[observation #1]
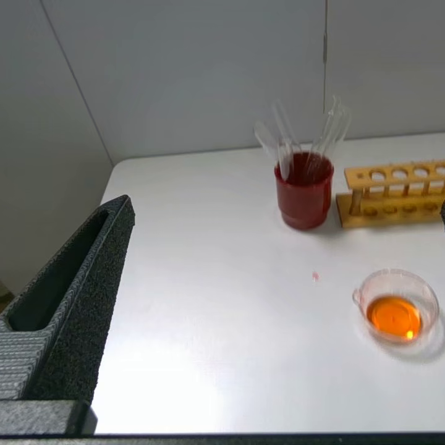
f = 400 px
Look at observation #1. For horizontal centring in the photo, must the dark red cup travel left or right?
left
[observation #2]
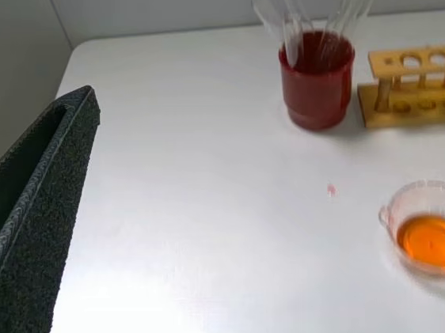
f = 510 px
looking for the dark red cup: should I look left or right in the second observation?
right
